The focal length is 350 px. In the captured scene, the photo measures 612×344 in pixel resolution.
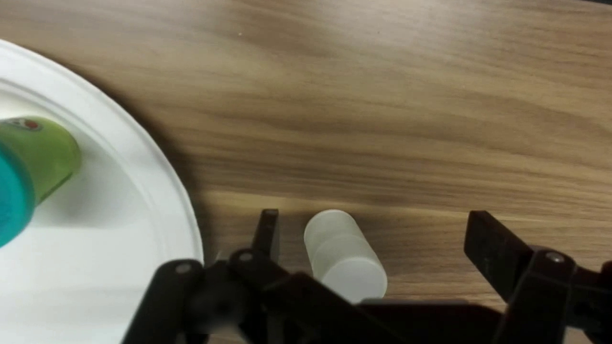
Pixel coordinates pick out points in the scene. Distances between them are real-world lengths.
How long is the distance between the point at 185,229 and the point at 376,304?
0.119 metres

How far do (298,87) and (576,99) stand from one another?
15.9 centimetres

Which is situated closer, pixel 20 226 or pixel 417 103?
pixel 20 226

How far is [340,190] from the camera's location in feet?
0.666

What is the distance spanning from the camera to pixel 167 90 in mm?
173

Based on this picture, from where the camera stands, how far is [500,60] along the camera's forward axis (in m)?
0.187

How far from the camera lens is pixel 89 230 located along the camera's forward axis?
189 millimetres

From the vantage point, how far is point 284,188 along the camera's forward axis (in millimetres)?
198

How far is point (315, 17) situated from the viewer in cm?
17.0

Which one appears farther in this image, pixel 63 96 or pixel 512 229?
pixel 512 229

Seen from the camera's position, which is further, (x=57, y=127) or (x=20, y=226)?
(x=57, y=127)

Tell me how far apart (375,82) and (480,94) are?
60 mm

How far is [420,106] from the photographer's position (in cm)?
19.1

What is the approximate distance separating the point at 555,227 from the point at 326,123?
0.554 ft

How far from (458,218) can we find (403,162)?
5.5cm

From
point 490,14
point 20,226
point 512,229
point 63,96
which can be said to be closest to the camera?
point 20,226

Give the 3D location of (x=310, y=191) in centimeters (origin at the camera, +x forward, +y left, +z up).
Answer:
(20.1, -0.1, -1.0)

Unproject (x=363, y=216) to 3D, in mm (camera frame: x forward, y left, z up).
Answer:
(211, -34, -25)

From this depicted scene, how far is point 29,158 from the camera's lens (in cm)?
13.4

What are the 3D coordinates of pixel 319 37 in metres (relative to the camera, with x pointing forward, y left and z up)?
(0.173, -0.006, 0.068)

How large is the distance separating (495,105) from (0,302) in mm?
298

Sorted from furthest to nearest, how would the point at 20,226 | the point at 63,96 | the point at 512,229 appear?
the point at 512,229 > the point at 63,96 > the point at 20,226

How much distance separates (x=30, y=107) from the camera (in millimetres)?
162
